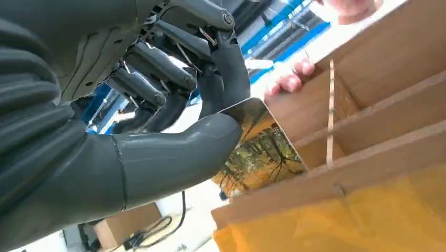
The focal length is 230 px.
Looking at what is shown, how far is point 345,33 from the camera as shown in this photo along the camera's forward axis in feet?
2.20
